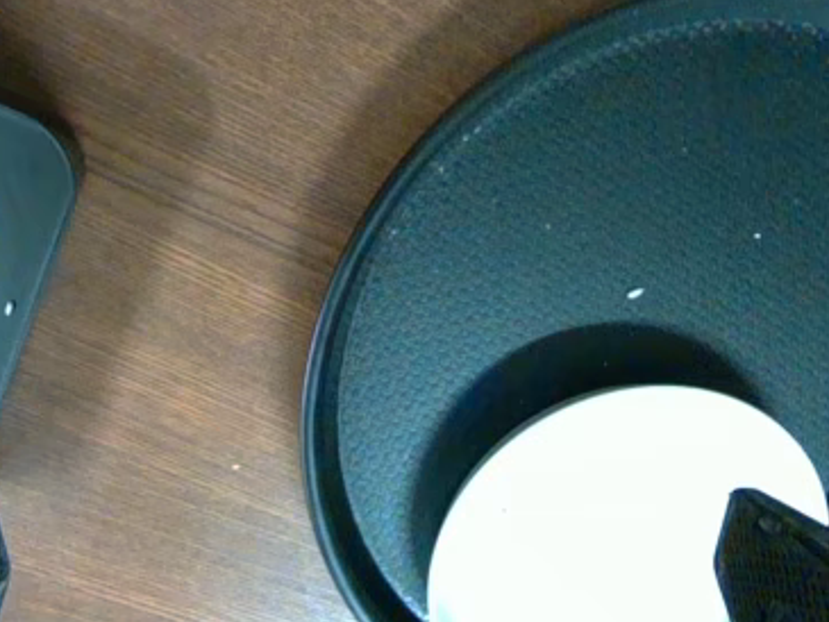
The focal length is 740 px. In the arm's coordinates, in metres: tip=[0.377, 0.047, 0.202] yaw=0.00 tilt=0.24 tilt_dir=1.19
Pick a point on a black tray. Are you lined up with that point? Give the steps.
Black tray: pixel (777, 150)
Spot straight below the gripper: (320, 235)
Gap right in the picture ≈ 0.193 m
Gap up in the picture ≈ 0.036 m
Picture right, in the arm's axes = (cos(yaw), sin(yaw)) = (cos(0.00), sin(0.00)) = (1.000, 0.000)
Picture up, in the arm's axes = (-sin(yaw), cos(yaw)) = (0.000, 1.000)
Move = gap right × picture right + gap up × picture up = 0.193 × (1.000, 0.000) + 0.036 × (0.000, 1.000) = (0.193, 0.036) m
Target = tip + move = (0.377, 0.047) + (0.193, 0.036) = (0.570, 0.083) m
Distance to move = √(0.193² + 0.036²) = 0.196 m
Lined up (within 0.02 m)? 0.196 ≥ 0.02, so no
